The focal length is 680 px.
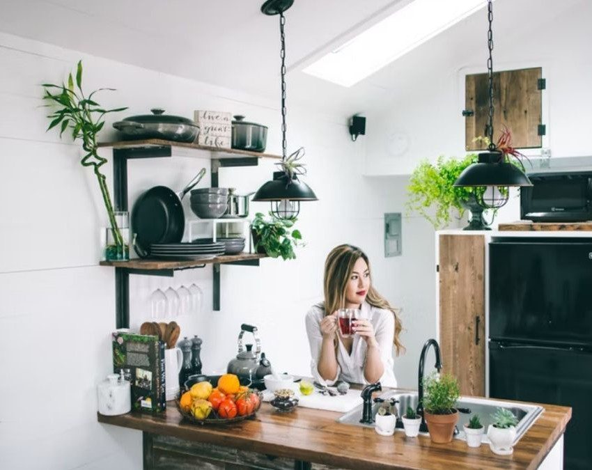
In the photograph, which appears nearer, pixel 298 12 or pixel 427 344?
pixel 427 344

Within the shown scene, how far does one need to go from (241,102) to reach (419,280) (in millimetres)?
2736

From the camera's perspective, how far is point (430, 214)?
582 centimetres

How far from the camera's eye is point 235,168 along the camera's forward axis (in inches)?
150

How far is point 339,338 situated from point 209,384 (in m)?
0.77

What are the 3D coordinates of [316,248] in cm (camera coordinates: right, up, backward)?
(14, -9, -459)

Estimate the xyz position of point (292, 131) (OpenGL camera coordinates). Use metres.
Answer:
(-0.02, 0.65, -4.29)

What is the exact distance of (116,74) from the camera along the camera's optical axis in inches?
119

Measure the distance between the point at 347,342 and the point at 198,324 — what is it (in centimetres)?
78

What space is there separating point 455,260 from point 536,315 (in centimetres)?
60

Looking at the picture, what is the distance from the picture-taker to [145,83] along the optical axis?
3188 millimetres

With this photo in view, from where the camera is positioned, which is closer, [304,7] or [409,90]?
[304,7]

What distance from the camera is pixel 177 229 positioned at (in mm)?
3297

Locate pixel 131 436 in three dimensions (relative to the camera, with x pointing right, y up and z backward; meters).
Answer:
(-0.75, -0.92, -3.10)

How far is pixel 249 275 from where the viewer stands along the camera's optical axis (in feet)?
13.0

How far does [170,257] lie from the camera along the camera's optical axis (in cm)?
294

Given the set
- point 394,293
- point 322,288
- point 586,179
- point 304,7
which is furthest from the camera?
point 394,293

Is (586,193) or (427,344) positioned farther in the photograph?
(586,193)

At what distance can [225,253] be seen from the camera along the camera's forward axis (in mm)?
3336

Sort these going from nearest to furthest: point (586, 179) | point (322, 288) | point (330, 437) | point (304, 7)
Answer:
1. point (330, 437)
2. point (304, 7)
3. point (586, 179)
4. point (322, 288)

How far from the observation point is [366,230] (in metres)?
5.23

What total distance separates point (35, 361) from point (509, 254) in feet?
9.11

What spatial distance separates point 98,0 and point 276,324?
2.28m
